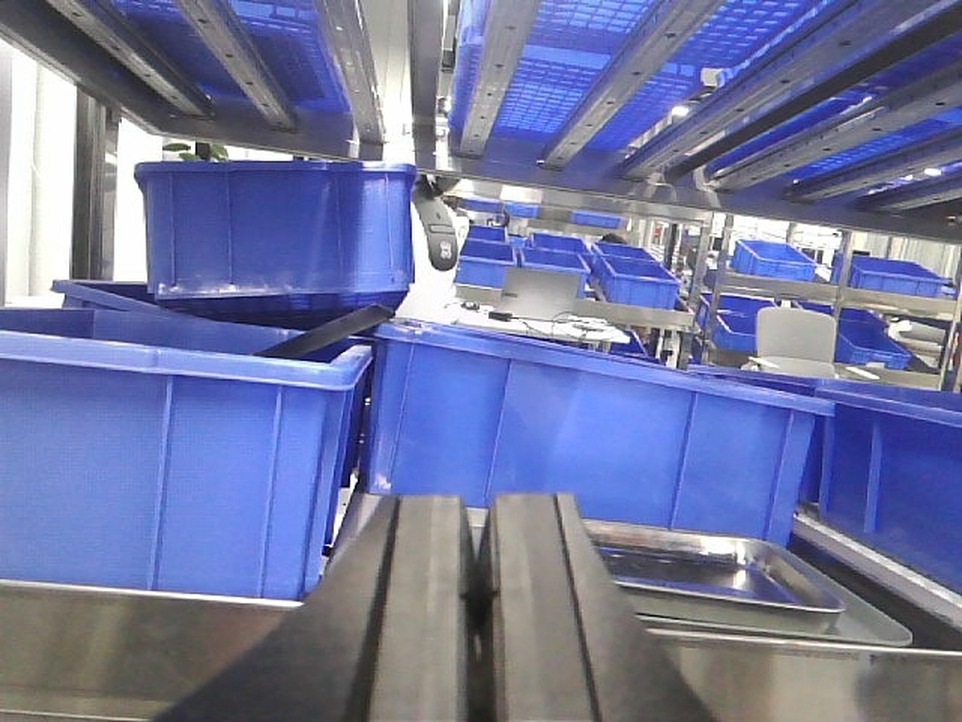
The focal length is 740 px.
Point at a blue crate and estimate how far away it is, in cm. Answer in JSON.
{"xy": [549, 417], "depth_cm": 75.2}
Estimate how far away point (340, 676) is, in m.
0.07
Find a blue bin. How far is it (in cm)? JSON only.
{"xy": [248, 236], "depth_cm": 95.4}
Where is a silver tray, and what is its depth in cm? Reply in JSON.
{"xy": [680, 575], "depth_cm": 67.7}
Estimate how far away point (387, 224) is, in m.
0.99
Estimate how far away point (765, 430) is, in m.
0.77
